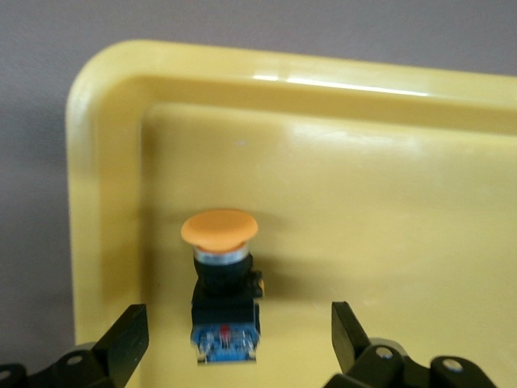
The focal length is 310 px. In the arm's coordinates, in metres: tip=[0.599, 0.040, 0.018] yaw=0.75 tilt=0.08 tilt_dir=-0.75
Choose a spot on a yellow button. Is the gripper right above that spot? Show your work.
Yellow button: at (220, 228)
Spot straight below the gripper: (239, 309)
Offset right in the picture ≈ -0.008 m
Offset up in the picture ≈ 0.043 m
Picture right, in the arm's axes = (cos(yaw), sin(yaw)) = (cos(0.75), sin(0.75)) = (0.732, 0.682)
Picture up, in the arm's axes = (-sin(yaw), cos(yaw)) = (-0.682, 0.732)
Move = offset right × picture right + offset up × picture up = -0.008 × (0.732, 0.682) + 0.043 × (-0.682, 0.732) = (-0.035, 0.026) m
Goal = tip + move = (0.599, 0.040) + (-0.035, 0.026) = (0.564, 0.066) m
Length of the move = √((-0.035)² + 0.026²) = 0.044 m
Lined up (within 0.02 m)? 0.044 ≥ 0.02, so no
